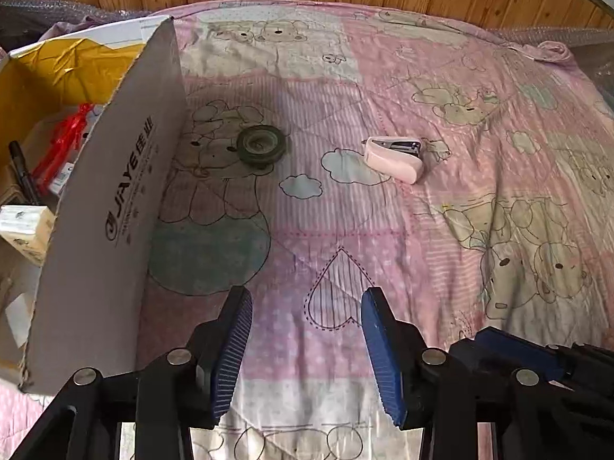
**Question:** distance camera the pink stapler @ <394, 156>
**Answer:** 29.5 centimeters

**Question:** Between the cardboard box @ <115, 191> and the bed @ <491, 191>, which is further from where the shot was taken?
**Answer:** the bed

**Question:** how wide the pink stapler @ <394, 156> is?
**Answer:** 5.7 centimeters

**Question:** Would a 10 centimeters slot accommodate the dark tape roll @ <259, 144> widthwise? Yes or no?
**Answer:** yes

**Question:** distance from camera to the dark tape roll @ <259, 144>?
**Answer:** 31.6 centimeters

